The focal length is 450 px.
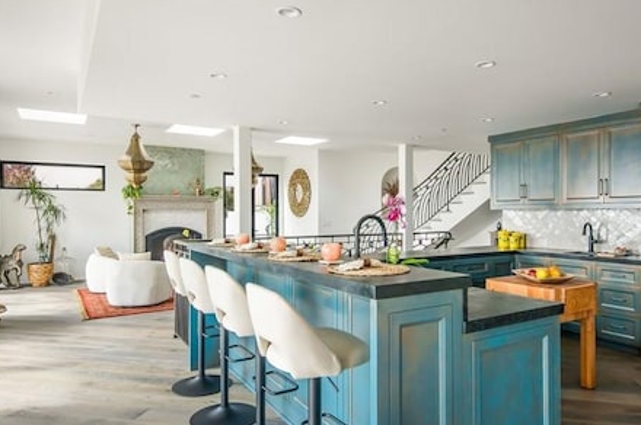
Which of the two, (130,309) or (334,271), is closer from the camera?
(334,271)

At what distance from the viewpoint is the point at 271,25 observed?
2.50 m

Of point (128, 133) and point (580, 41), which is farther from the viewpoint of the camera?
point (128, 133)

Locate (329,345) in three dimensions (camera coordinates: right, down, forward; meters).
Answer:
(0.04, 0.55, 1.84)

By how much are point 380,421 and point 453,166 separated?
28.9 feet

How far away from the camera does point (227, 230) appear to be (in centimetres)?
1040

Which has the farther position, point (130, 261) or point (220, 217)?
point (220, 217)

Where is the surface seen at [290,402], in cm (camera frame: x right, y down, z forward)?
(-19, 123, 293)

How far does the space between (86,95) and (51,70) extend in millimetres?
675

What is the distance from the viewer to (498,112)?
4632 millimetres

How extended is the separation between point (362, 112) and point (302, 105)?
705mm

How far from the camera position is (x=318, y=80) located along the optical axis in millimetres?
3577

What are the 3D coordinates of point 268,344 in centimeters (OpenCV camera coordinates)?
(-23, 59, 204)

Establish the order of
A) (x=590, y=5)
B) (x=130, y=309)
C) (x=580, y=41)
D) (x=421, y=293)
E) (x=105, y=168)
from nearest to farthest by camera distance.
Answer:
(x=421, y=293), (x=590, y=5), (x=580, y=41), (x=130, y=309), (x=105, y=168)

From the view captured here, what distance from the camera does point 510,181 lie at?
5.80 m

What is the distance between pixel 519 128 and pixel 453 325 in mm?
4434

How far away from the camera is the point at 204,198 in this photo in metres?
9.90

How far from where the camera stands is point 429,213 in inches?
392

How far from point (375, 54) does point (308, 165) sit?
6.85 meters

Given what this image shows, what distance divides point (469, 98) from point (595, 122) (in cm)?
178

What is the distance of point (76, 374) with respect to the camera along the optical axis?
3958 mm

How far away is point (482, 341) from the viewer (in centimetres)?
191

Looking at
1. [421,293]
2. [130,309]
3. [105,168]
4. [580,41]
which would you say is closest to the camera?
[421,293]
